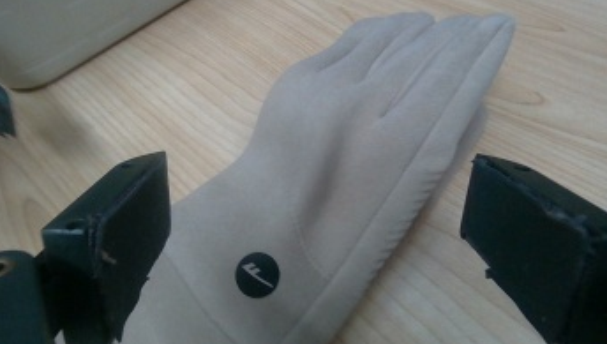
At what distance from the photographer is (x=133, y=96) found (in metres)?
0.228

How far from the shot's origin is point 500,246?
3.34 inches

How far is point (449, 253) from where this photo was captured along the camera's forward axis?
0.161 m

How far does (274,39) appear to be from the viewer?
9.84 inches

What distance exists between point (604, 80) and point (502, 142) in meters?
0.073

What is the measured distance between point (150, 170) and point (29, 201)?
5.82 inches

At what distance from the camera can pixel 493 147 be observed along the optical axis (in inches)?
7.47

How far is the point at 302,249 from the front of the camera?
0.154m

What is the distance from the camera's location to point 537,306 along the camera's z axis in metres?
0.076

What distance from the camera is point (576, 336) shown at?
2.74 inches

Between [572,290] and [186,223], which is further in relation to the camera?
[186,223]

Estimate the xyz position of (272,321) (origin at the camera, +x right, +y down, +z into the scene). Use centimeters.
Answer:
(-1.2, 5.6, 14.4)

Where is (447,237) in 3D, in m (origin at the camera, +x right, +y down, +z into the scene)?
(0.060, 0.027, 0.165)

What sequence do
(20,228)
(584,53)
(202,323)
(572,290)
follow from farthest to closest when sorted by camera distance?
(584,53), (20,228), (202,323), (572,290)

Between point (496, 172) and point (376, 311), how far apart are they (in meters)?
0.085

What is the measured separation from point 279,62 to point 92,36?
0.417 ft

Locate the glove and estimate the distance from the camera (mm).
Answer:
[346, 166], 158 mm

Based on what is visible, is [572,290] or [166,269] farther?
[166,269]
